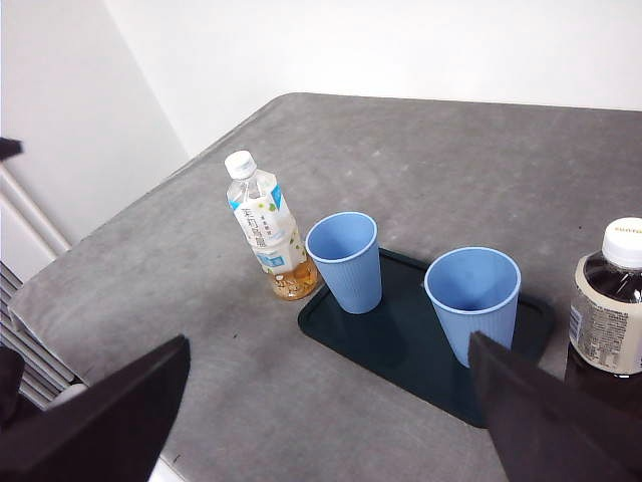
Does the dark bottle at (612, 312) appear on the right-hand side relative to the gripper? yes
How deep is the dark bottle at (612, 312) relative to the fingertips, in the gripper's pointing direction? 15.0 centimeters
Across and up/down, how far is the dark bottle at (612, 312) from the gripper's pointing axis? 18.1 centimeters right, 7.7 centimeters down
